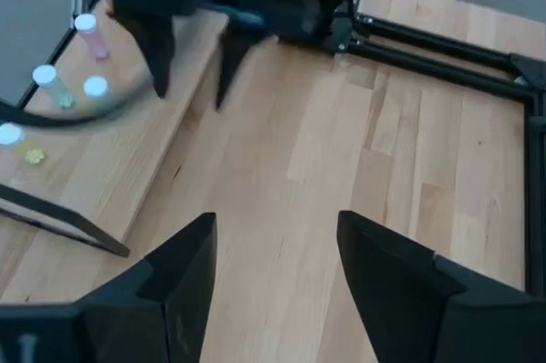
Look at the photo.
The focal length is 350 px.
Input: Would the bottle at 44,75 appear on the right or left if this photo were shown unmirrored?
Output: left
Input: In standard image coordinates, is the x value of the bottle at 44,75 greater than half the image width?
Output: no
